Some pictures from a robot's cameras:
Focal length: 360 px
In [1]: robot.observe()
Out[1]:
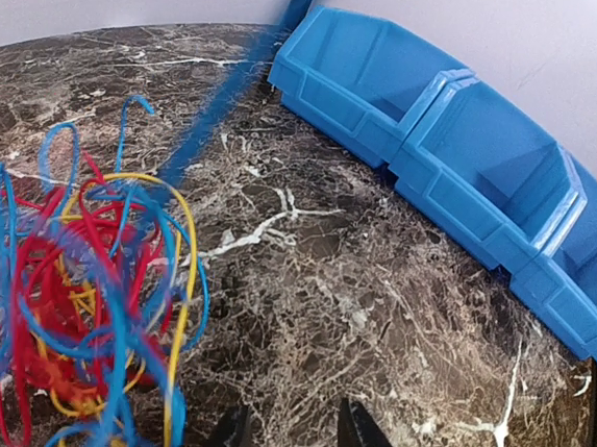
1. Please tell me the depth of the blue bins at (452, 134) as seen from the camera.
The depth is 18.2in.
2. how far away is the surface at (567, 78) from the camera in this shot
Maybe 17.1in.
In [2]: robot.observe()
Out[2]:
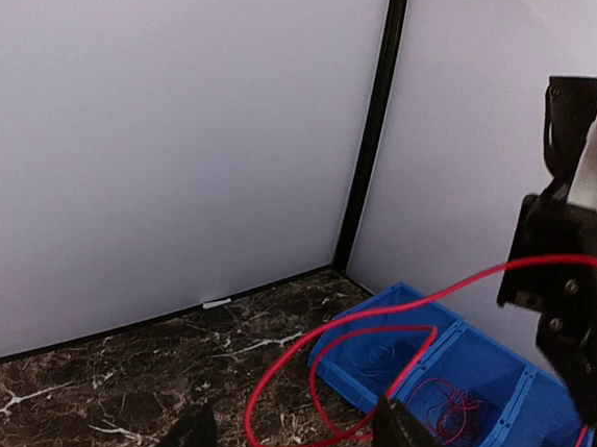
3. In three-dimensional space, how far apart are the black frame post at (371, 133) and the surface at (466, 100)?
Just about 9.7in.
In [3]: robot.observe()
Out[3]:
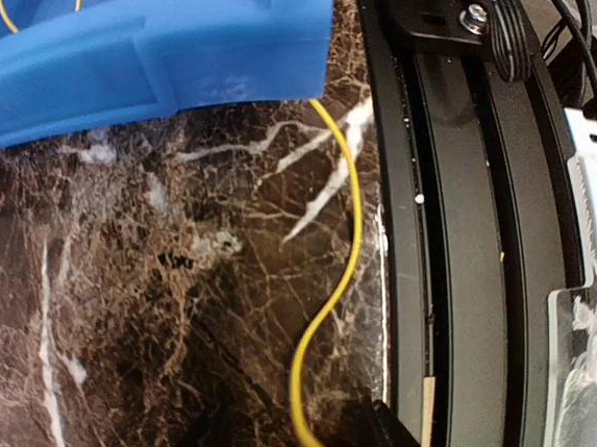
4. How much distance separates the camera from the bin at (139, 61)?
About 2.8in from the camera.
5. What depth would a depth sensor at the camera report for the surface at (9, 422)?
That's 3.5in.
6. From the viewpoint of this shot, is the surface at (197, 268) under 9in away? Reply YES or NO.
YES
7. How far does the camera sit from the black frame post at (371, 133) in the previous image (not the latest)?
Estimated at 32.5in.
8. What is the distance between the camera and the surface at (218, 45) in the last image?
It's roughly 2.7in from the lens.
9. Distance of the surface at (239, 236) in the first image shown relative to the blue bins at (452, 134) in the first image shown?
Estimated: 14.7in.
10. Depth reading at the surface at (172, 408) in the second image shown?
Approximately 17.7in.
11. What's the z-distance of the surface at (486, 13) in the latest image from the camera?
It's about 4.4in away.
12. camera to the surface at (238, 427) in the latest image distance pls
The camera is 3.7in from the surface at (238, 427) in the latest image.
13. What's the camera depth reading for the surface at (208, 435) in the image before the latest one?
Roughly 3.1in.
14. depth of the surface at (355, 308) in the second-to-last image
22.6in from the camera.
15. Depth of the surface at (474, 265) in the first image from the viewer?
12.0in from the camera.
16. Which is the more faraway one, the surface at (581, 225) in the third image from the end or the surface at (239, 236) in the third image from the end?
The surface at (581, 225) in the third image from the end is more distant.
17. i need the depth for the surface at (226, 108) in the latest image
That's 4.6in.
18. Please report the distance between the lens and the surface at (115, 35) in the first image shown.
Roughly 14.5in from the viewpoint.
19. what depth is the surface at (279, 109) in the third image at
Roughly 4.6in from the viewpoint.
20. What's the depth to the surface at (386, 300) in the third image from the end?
It's about 9.2in away.
